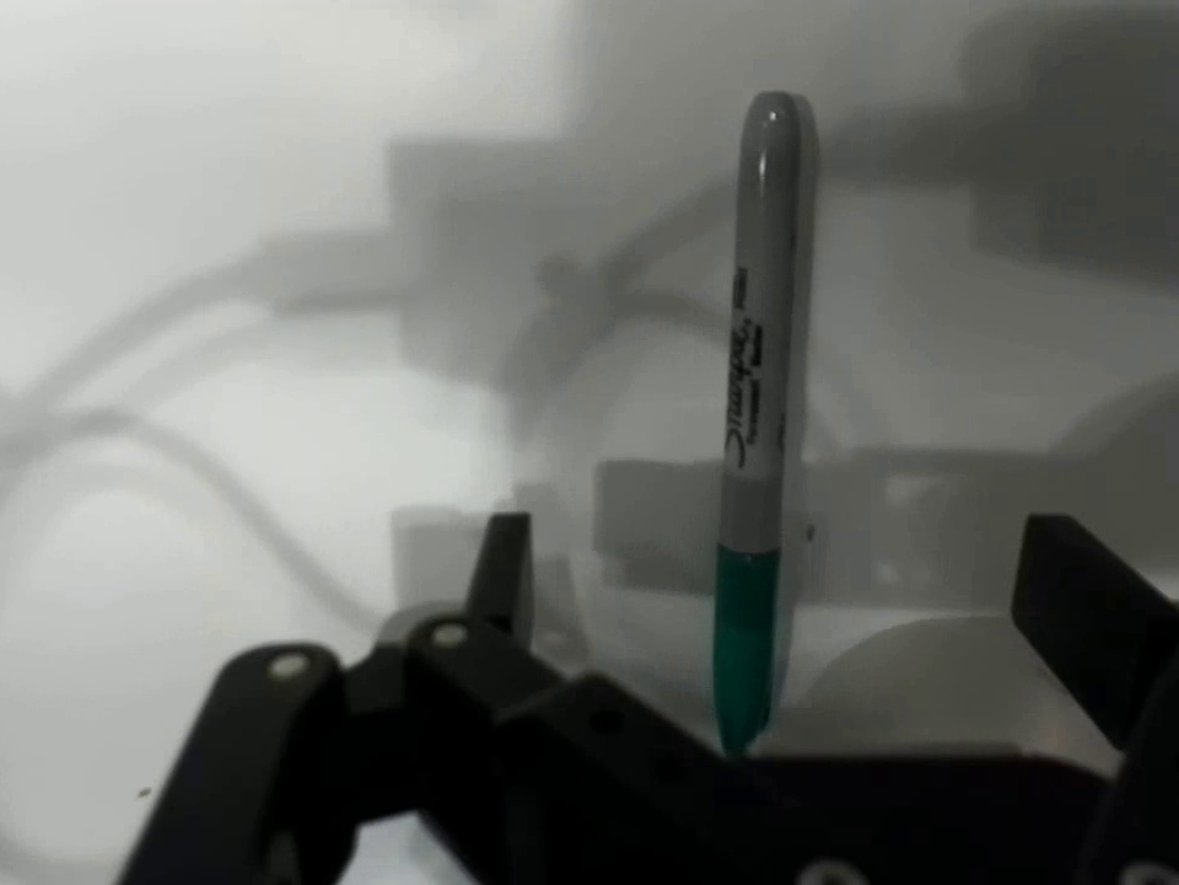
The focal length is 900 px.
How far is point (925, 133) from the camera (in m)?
0.175
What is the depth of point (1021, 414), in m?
0.195
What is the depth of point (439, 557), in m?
0.199
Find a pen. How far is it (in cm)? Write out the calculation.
Position in the image: (762, 309)
Endpoints: (726, 421), (785, 425)
Span in pixels = √((785 - 726)² + (425 - 421)²) = 59 px
Actual span ≈ 1.2 cm
Depth = focal length × actual span / span in pixels = 900 × 1.2 / 59 = 18.3 cm
